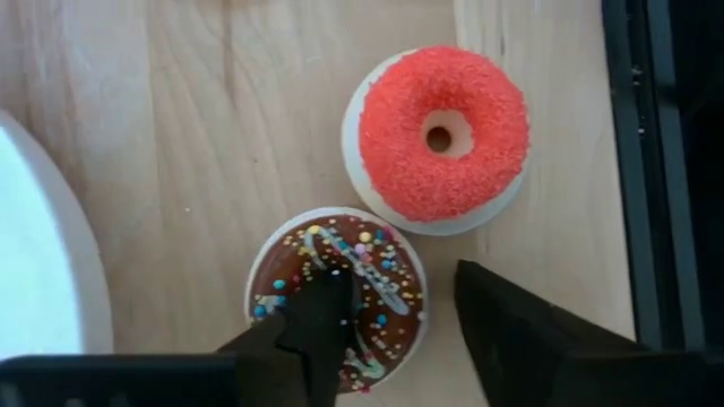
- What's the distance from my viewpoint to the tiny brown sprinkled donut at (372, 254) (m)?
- approximately 0.094 m
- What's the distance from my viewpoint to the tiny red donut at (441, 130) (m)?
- approximately 0.094 m
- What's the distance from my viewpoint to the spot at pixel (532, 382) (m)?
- approximately 0.065 m
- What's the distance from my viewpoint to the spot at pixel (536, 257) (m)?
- approximately 0.113 m
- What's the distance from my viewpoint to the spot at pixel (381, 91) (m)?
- approximately 0.089 m
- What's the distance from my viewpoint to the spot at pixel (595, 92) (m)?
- approximately 0.114 m
